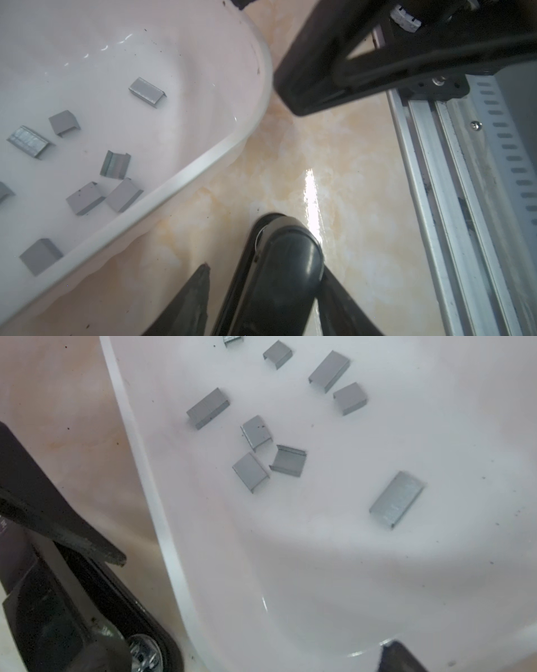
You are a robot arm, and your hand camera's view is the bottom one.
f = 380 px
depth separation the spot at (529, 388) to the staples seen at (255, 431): 6.3 centimeters
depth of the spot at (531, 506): 17.6 centimeters
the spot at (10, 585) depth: 17.3 centimeters
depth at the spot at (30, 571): 17.0 centimeters
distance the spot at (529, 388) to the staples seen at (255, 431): 12.9 centimeters
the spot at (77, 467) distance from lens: 25.2 centimeters
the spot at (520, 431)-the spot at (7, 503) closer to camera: the spot at (7, 503)
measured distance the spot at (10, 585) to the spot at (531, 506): 23.6 centimeters
